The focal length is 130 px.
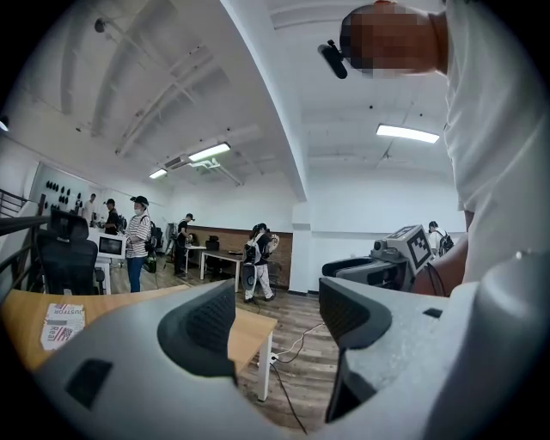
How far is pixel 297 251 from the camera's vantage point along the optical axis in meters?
2.86

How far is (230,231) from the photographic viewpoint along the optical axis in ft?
11.90

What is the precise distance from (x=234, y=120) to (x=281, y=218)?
2460 millimetres

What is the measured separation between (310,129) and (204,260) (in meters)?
4.06

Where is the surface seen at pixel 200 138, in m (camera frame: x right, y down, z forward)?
(-1.856, -1.943, 2.605)

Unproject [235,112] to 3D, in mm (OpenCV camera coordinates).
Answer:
(-766, -1985, 1963)

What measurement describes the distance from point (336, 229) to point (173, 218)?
19.176 feet

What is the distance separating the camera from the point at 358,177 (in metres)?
2.81

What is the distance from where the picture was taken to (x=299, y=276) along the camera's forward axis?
9.035 feet

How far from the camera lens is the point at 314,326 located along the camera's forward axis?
147.7 cm

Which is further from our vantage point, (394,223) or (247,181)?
(247,181)

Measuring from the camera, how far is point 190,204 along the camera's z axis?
14.124 feet

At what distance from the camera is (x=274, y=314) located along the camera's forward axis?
1812 mm

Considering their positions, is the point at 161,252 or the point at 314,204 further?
the point at 161,252

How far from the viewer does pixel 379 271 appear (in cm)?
15.4

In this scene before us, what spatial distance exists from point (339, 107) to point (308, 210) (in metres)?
2.08

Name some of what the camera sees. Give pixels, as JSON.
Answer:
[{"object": "printed box", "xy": [63, 326]}]

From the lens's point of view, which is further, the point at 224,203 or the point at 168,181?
the point at 168,181
